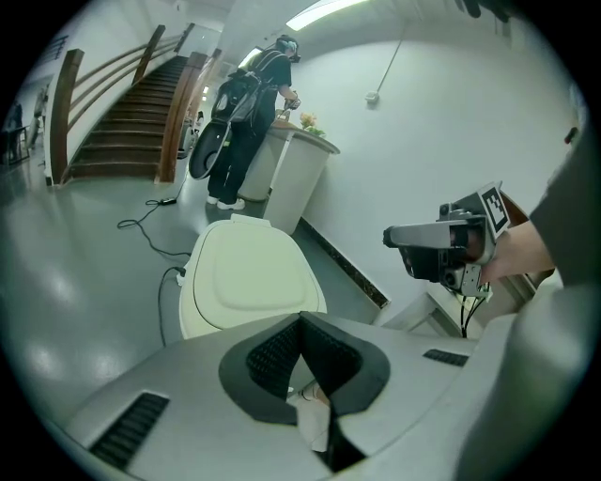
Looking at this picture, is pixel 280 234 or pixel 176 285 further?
pixel 176 285

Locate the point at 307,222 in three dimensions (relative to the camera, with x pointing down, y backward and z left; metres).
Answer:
(-0.188, -1.436, -0.064)

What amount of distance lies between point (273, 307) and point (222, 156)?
1083 mm

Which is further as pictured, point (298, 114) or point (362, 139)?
point (298, 114)

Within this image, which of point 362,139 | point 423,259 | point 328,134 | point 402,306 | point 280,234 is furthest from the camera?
point 328,134

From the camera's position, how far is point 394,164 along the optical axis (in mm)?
804

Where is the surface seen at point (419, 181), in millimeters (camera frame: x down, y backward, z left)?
(-371, -703, -743)

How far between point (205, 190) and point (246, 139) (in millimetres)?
783

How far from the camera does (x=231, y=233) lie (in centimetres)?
27.7

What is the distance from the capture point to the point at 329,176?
1.217 meters

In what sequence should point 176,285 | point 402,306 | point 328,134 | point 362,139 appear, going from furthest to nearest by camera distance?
point 328,134, point 362,139, point 402,306, point 176,285

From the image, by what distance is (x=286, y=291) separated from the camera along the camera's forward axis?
21.8cm

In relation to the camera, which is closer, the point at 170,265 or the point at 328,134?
the point at 170,265

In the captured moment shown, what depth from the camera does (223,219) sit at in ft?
3.456

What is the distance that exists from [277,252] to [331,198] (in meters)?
1.050

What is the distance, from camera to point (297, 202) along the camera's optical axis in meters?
1.045

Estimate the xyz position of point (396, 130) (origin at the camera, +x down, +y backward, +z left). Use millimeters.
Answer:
(-794, -748, -685)

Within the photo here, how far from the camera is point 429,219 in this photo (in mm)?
679

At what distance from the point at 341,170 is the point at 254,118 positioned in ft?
2.605

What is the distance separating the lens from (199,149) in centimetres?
81.7

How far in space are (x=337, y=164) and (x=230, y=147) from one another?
2.911ft

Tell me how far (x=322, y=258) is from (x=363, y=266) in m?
0.329

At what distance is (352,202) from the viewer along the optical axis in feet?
3.502
